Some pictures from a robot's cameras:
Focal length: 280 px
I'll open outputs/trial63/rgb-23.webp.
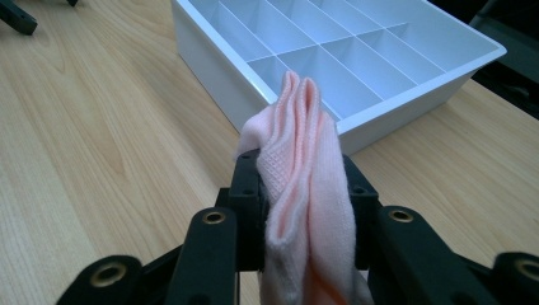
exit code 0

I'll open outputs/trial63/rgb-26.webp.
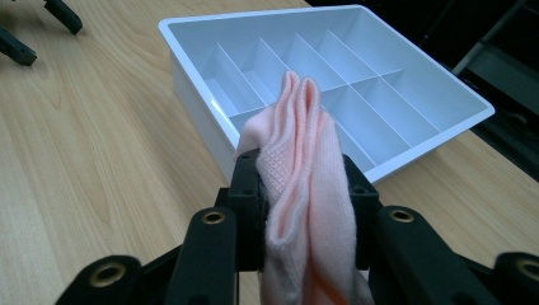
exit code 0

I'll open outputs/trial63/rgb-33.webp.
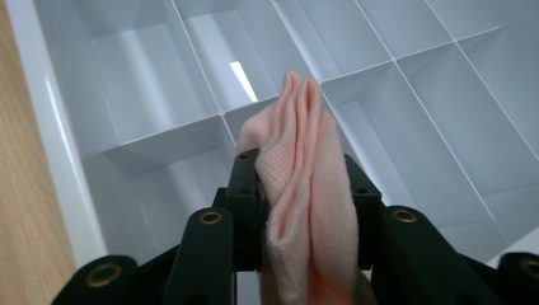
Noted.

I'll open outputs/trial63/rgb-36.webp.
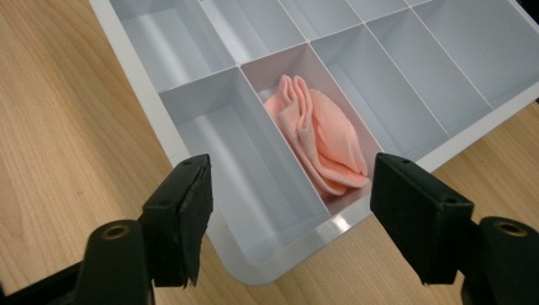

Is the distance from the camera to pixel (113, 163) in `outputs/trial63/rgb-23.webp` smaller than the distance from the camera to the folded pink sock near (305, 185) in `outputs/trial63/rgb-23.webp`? no
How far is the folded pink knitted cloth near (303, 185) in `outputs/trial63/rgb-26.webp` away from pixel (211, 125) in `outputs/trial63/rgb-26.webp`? 18.9 centimetres
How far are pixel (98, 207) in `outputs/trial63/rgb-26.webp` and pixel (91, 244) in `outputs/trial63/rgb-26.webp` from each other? 3.1 centimetres
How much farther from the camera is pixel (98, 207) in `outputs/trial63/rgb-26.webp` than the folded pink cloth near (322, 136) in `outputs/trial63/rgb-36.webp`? 4.3 centimetres
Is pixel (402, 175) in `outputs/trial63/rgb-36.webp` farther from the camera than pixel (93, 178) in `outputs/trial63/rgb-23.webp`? no
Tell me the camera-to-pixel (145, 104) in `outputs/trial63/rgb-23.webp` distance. 27.0 centimetres
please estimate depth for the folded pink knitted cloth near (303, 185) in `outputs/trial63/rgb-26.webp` 8.0 centimetres
